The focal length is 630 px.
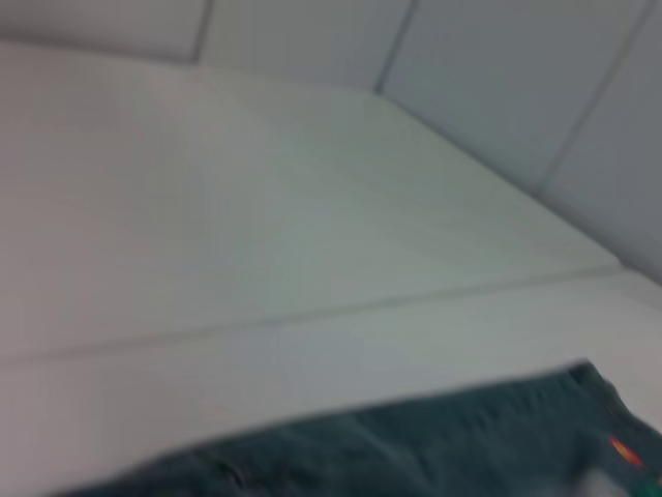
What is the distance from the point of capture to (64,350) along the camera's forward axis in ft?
1.206

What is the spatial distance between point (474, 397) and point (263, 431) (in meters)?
0.179

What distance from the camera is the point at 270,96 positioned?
0.903m

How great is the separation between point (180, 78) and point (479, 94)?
1.598 feet

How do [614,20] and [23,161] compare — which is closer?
[23,161]

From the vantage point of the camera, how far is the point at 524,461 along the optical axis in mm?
426

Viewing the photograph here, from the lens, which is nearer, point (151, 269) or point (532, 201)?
point (151, 269)

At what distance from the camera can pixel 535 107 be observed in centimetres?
96.6

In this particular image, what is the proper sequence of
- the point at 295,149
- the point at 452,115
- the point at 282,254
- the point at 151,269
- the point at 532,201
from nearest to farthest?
the point at 151,269
the point at 282,254
the point at 295,149
the point at 532,201
the point at 452,115

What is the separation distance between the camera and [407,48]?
3.733ft

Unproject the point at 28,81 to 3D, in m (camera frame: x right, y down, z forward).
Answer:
(-0.309, -0.178, 0.665)

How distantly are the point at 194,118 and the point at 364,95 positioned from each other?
0.426 meters

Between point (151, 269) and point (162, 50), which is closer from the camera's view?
point (151, 269)

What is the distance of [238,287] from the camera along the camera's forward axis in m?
0.479

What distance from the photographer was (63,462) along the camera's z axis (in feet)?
1.007

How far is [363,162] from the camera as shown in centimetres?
81.2

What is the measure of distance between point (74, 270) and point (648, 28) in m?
0.777

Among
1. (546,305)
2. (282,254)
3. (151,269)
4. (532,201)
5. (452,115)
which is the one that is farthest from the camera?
(452,115)

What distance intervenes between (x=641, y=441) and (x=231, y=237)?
366mm

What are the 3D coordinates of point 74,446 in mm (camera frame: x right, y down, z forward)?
(-124, 97, 316)

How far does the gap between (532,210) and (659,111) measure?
0.663 feet

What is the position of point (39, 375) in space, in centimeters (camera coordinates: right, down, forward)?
(-15.5, 6.8, 34.7)

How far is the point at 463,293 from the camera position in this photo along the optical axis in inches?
23.72
